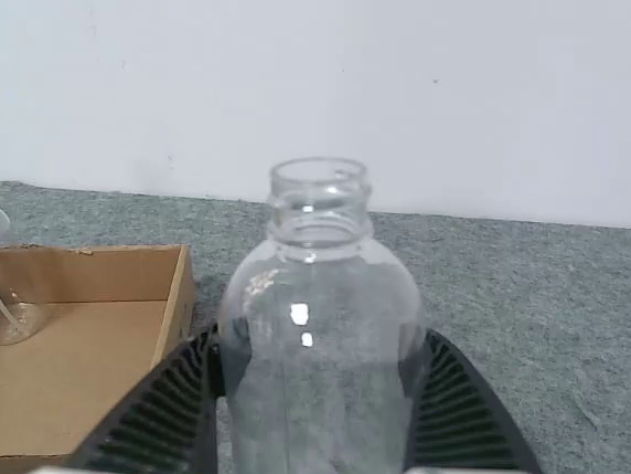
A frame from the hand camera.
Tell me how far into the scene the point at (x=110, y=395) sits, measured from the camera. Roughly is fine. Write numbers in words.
Twelve inches.
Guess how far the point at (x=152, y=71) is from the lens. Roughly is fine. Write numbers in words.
Seventeen inches.
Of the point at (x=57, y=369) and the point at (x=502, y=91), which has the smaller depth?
The point at (x=57, y=369).
